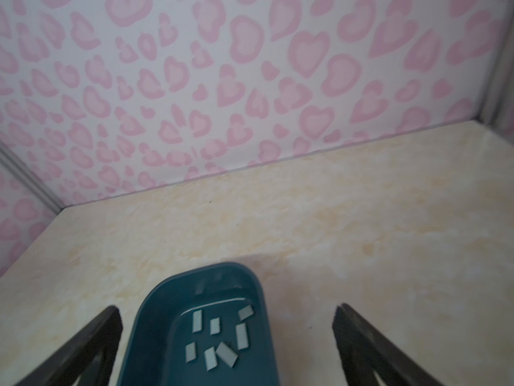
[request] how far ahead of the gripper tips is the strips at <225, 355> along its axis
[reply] Around 3.4 inches.
